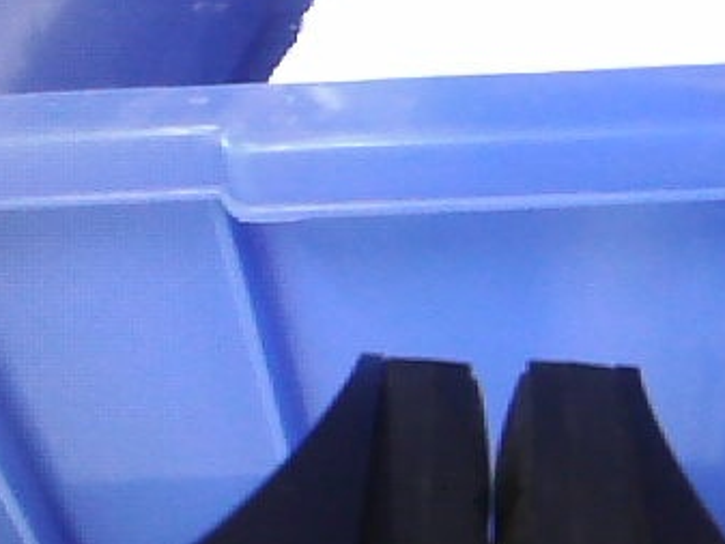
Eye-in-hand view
How much distance lies between pixel (3, 37) and pixel (431, 11), point to point in m? Just the number.
=> 0.171
Which one is farther, camera-wise: pixel (3, 37) or pixel (89, 22)?
=> pixel (89, 22)
Estimate the distance from the camera to pixel (586, 284). Report lengths in m. Just the number.
=> 0.211
So how far away from us is pixel (368, 63) in this picture in m? Just the number.
=> 0.388
